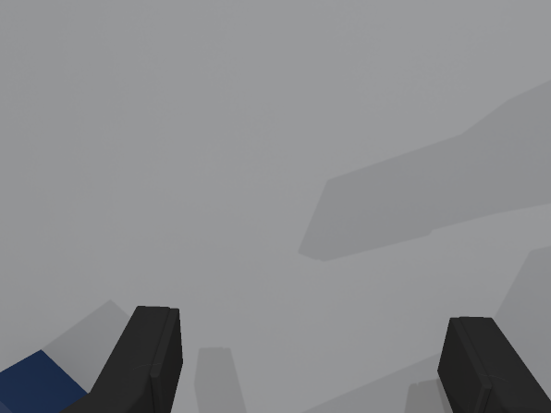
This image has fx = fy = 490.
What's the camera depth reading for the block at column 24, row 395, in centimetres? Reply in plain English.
The distance from the camera to the block at column 24, row 395 is 14.2 centimetres.
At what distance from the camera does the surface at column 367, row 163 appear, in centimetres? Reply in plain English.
The camera sees the surface at column 367, row 163 at a depth of 12.8 centimetres.
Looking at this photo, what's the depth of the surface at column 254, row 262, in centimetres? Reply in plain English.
The picture puts the surface at column 254, row 262 at a depth of 13.8 centimetres.
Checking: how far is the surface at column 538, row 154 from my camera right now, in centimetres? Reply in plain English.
The distance from the camera to the surface at column 538, row 154 is 11.8 centimetres.
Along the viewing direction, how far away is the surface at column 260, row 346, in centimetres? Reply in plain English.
The scene depth at the surface at column 260, row 346 is 14.1 centimetres.
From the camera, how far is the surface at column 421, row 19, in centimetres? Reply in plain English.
The distance between the lens and the surface at column 421, row 19 is 12.1 centimetres.
